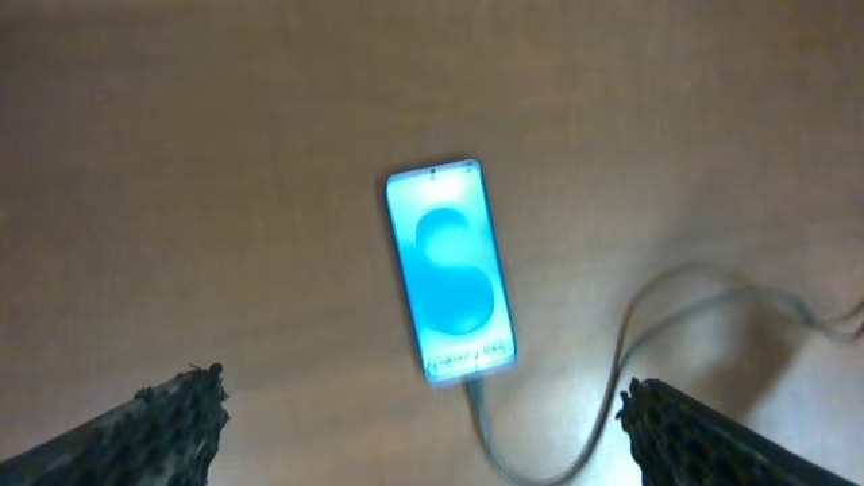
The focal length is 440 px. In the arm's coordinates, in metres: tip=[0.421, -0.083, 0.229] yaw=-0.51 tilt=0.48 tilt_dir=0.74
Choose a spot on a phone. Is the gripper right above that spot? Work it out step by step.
Phone: at (436, 195)
Going straight down, the gripper lands at: (380, 288)
Gap right in the picture ~ 0.040 m
Gap up in the picture ~ 0.068 m
Picture right, in the arm's axes = (cos(yaw), sin(yaw)) = (cos(-0.51), sin(-0.51)) = (0.873, -0.488)
Picture up, in the arm's axes = (-sin(yaw), cos(yaw)) = (0.488, 0.873)
Move = gap right * picture right + gap up * picture up = 0.040 * (0.873, -0.488) + 0.068 * (0.488, 0.873) = (0.068, 0.040) m
New position = tip + move = (0.421, -0.083) + (0.068, 0.040) = (0.489, -0.043) m
Length of the move = sqrt(0.068**2 + 0.040**2) = 0.079 m
Lined up (within 0.02 m)? 0.079 >= 0.02, so no
